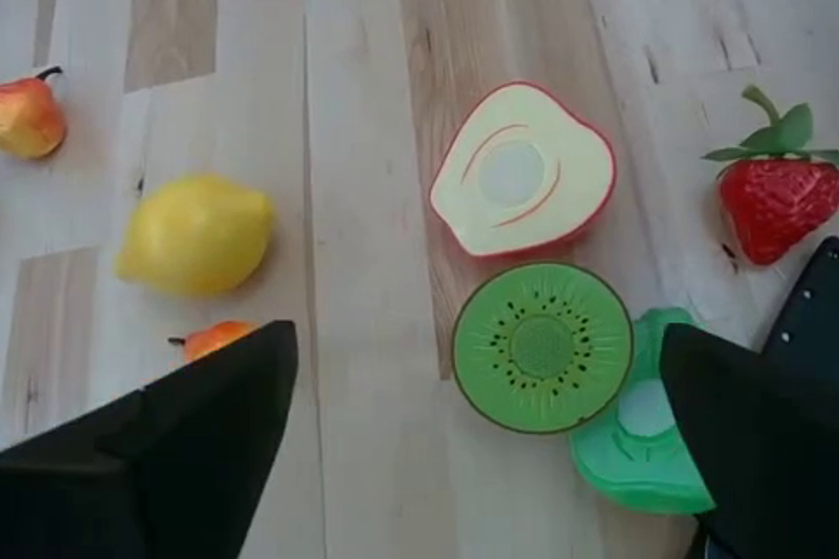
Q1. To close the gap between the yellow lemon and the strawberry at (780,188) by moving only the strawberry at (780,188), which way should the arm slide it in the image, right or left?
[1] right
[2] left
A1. [2]

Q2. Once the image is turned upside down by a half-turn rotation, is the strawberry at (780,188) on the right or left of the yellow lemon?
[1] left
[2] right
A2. [1]

